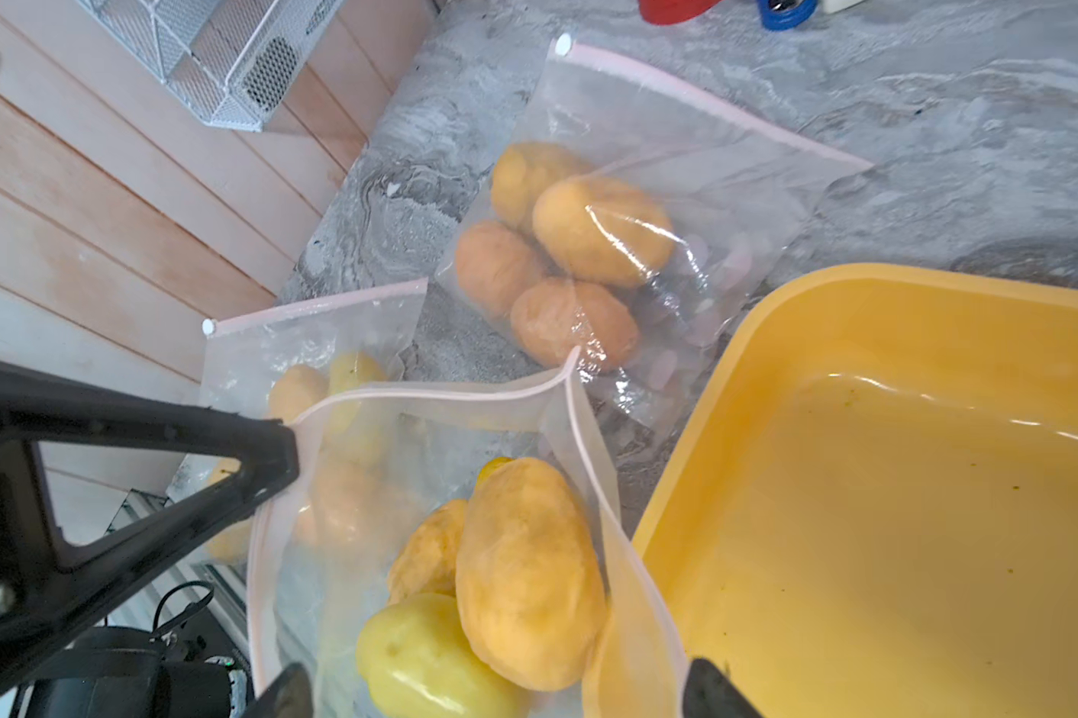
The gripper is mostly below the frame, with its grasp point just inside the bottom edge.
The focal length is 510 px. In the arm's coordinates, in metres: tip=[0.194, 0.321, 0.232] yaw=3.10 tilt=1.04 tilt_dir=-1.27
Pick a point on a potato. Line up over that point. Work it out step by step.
Potato: pixel (431, 684)
Spot straight below the gripper: (711, 694)
Gap right in the picture: about -0.102 m
Gap up in the picture: about 0.003 m
Picture right, in the arm's axes = (cos(yaw), sin(yaw)) = (cos(3.10), sin(3.10)) = (-0.999, 0.042)
Picture up, in the arm's axes = (-sin(yaw), cos(yaw)) = (-0.042, -0.999)
Move = gap right * picture right + gap up * picture up = -0.102 * (-0.999, 0.042) + 0.003 * (-0.042, -0.999) = (0.102, -0.007) m
Target = tip + move = (0.194, 0.321) + (0.102, -0.007) = (0.296, 0.314) m
Length of the move = sqrt(0.102^2 + (-0.007)^2) = 0.102 m
Lined up to begin with (within 0.02 m)? 0.102 >= 0.02, so no
